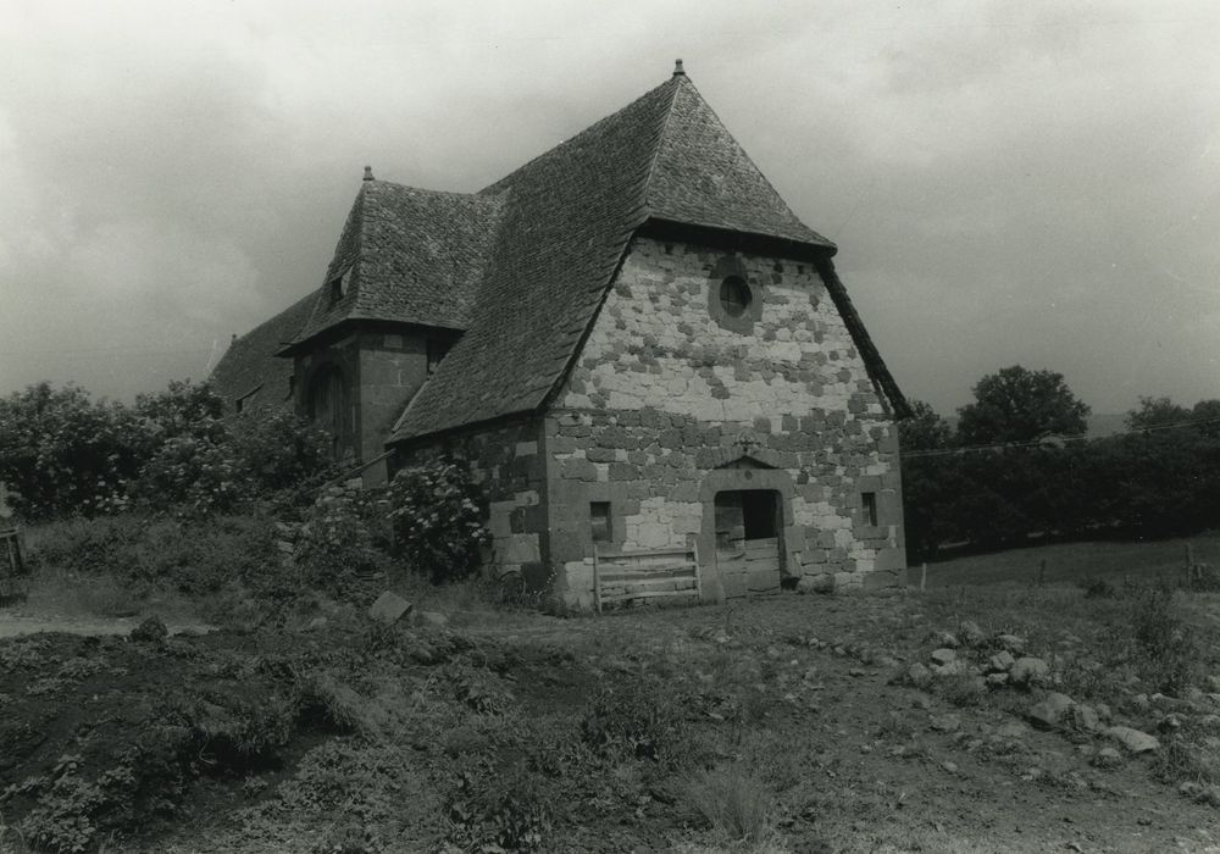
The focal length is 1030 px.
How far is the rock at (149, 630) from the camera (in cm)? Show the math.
Edge pixels: (130, 632), (169, 632)
True span ~ 35.2 cm
Apparent span = 169 - 130 = 39 px
Distance from the camera = focal length * true span / apparent span = 1030 * 35.2 / 39 = 929.6 cm
